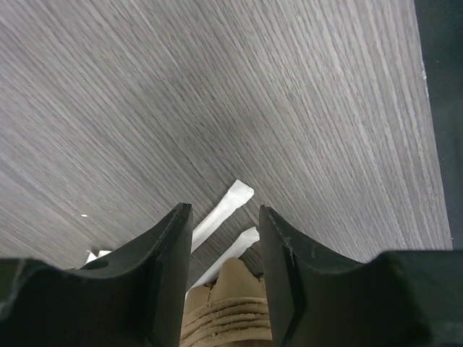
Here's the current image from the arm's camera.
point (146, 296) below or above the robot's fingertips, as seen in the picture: Below.
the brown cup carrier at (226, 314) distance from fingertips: 6cm.
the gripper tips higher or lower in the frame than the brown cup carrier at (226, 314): Higher.
